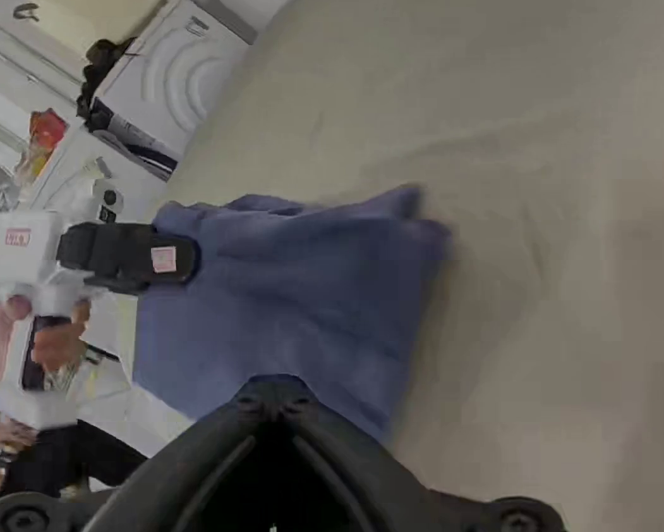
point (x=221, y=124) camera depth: 74 cm
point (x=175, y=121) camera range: 101 cm
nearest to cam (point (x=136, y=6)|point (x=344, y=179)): point (x=344, y=179)
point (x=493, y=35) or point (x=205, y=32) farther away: point (x=205, y=32)
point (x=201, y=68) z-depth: 105 cm
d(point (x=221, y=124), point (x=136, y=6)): 79 cm
